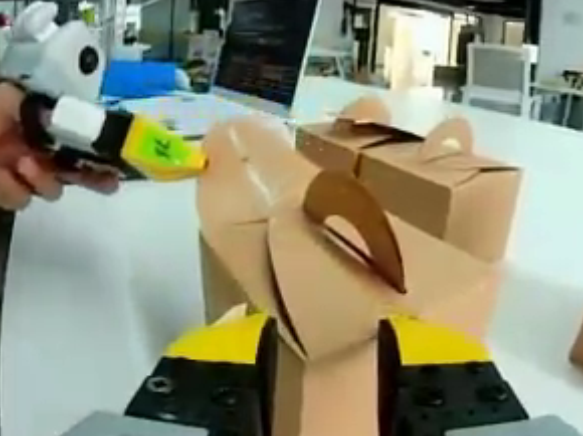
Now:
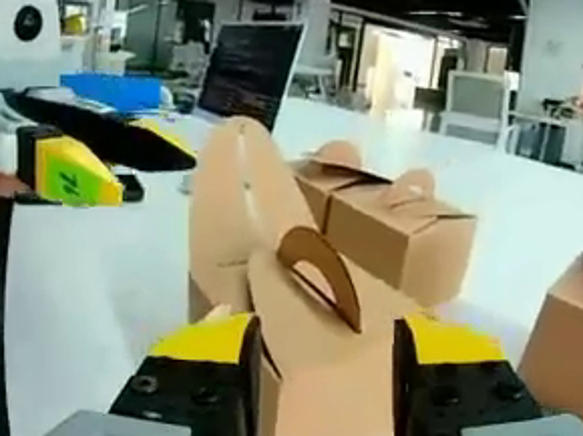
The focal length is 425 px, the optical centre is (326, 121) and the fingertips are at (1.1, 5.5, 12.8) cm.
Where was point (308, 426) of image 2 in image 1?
[341, 416]
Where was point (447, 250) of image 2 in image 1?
[491, 204]
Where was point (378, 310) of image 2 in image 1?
[424, 267]
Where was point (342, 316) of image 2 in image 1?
[382, 275]
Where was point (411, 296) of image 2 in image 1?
[459, 249]
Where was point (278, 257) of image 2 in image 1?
[305, 213]
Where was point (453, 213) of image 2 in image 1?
[495, 166]
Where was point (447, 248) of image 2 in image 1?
[491, 201]
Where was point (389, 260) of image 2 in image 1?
[431, 213]
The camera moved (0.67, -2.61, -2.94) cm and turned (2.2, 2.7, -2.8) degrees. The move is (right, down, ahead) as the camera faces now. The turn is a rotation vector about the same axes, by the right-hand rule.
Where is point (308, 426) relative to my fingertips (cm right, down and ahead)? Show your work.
Match in image 1: (341, 416)
Lens distortion: too large to triangulate
Estimated depth: about 14.7 cm
Right of the camera: about -0.8 cm
Down from the camera: about 13.1 cm
Offset = (right, down, depth) - fingertips = (-0.8, 13.1, 14.7) - (1.1, 5.5, 12.8) = (-1.9, 7.6, 1.9) cm
Between the fingers? no
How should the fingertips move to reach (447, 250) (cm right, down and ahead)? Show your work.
Match in image 1: (491, 204)
Lens distortion: too large to triangulate
Estimated depth: about 33.1 cm
Right of the camera: about 10.0 cm
Down from the camera: about 10.7 cm
Offset = (right, down, depth) - fingertips = (10.0, 10.7, 33.1) - (1.1, 5.5, 12.8) = (8.9, 5.2, 20.3) cm
Between the fingers? no
